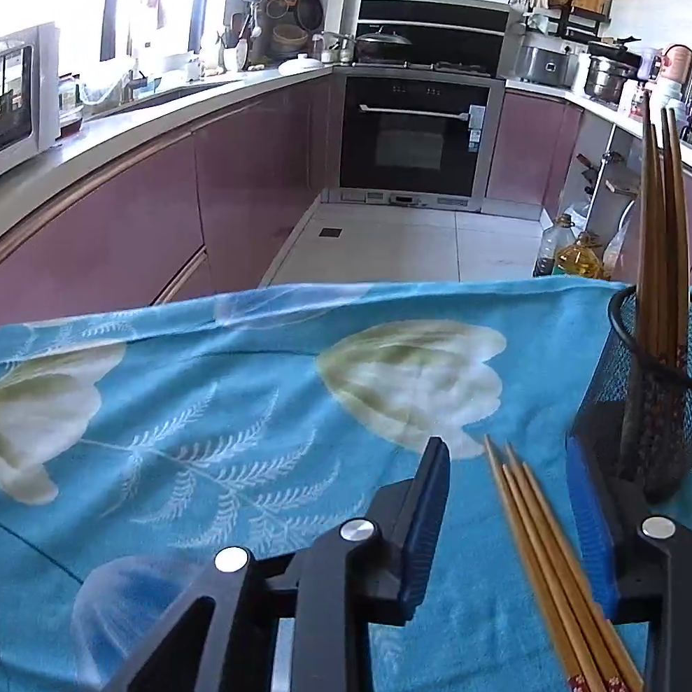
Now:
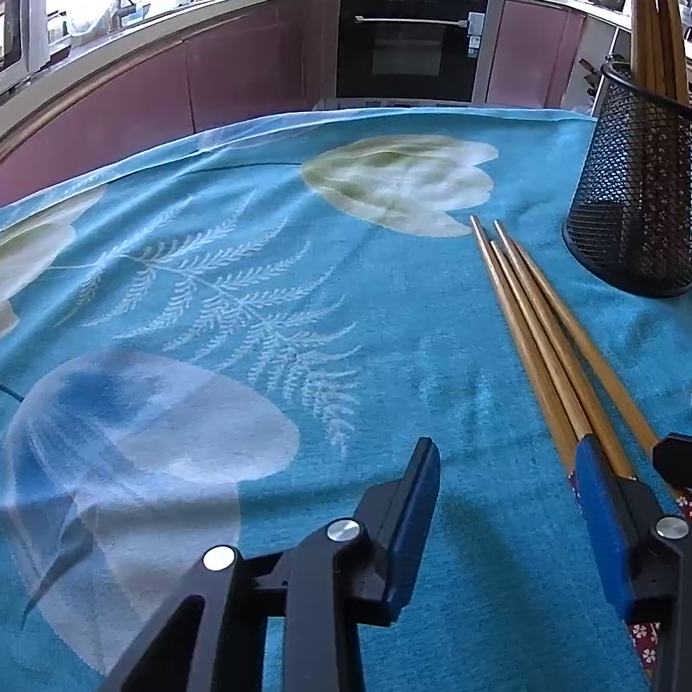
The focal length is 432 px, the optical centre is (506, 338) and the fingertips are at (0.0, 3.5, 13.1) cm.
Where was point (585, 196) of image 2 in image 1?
[591, 401]
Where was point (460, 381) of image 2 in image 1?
[482, 607]
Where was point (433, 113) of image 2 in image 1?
[440, 292]
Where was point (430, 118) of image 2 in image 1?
[439, 300]
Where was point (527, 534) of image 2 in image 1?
out of view
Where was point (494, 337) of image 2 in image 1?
[508, 565]
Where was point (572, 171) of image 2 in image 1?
[576, 369]
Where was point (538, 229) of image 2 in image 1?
[544, 442]
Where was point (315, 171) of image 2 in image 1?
[333, 370]
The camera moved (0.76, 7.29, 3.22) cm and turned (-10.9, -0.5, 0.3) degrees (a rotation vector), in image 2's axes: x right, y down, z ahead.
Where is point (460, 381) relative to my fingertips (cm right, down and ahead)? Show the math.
Same point in image 1: (482, 607)
Lens distortion: too large to triangulate
Depth: about 15.6 cm
Right of the camera = (x - centre x) * depth / focal length = (460 - 506) * 15.6 / 432 = -1.7 cm
Down from the camera = (y - centre y) * depth / focal length = (381 - 338) * 15.6 / 432 = 1.6 cm
Offset = (right, down, depth) - fingertips = (-1.7, 1.6, 15.6) - (0.0, 3.5, 13.1) = (-1.7, -1.9, 2.5) cm
Would closing now pinch that exact spot? no
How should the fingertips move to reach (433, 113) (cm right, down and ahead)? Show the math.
Same point in image 1: (440, 292)
Lens distortion: too large to triangulate
Depth: about 29.3 cm
Right of the camera: about -5.5 cm
Down from the camera: about -17.1 cm
Offset = (right, down, depth) - fingertips = (-5.5, -17.1, 29.3) - (0.0, 3.5, 13.1) = (-5.5, -20.6, 16.2) cm
Would closing now pinch that exact spot? no
